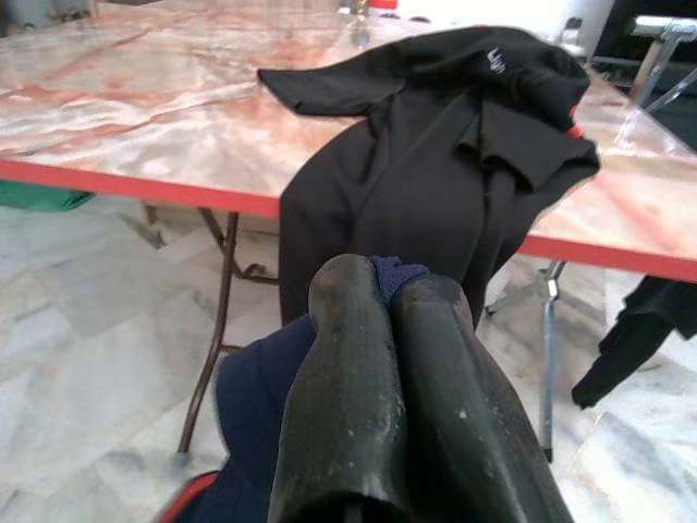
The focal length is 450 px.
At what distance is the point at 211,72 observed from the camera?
53.4 cm

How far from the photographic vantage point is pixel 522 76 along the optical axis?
40.9 centimetres

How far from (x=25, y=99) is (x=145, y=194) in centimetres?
21.2

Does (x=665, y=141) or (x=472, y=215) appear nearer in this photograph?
(x=472, y=215)

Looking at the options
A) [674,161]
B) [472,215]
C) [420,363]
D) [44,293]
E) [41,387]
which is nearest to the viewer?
[420,363]

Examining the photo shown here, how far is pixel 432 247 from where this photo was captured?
10.81 inches

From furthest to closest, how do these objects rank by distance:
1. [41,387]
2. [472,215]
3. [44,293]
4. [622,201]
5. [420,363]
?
[44,293]
[41,387]
[622,201]
[472,215]
[420,363]

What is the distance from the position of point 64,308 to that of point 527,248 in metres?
1.27

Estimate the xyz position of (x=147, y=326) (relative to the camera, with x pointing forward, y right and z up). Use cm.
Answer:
(116.2, -54.5, -17.3)

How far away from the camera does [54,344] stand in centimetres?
108.3

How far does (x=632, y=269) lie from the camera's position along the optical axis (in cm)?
29.7

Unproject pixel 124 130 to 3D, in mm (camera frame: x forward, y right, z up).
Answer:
(374, -195, 111)

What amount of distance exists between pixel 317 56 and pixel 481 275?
49.2 centimetres

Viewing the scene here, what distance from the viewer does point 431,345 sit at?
65mm

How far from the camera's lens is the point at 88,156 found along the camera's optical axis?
330 mm

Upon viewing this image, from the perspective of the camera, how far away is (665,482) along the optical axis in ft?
3.15

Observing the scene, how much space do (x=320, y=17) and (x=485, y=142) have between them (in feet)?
2.46

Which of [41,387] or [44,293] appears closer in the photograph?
[41,387]

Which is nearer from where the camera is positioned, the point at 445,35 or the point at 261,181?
the point at 261,181

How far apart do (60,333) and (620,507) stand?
1344mm

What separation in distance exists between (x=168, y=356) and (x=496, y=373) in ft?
3.78

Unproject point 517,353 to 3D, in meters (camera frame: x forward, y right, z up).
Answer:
(1.231, 0.455, -0.258)

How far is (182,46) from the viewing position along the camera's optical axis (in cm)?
63.1
